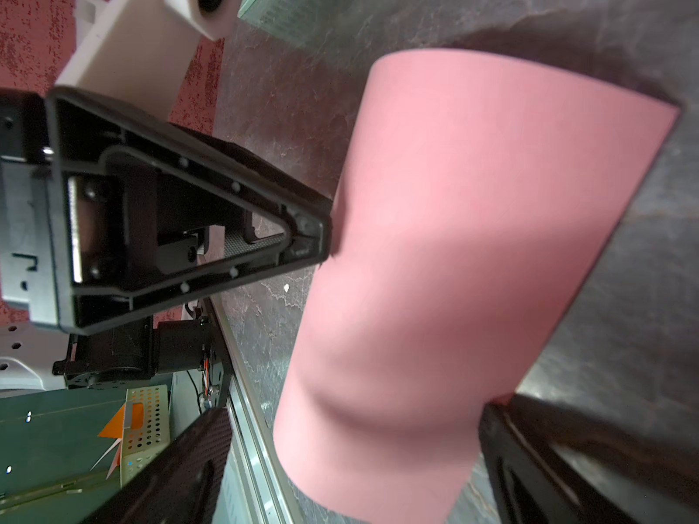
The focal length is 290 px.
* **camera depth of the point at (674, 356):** 2.6 inches
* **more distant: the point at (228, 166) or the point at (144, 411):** the point at (144, 411)
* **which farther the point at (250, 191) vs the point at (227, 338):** the point at (227, 338)
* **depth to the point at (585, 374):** 3.1 inches
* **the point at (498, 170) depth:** 3.1 inches
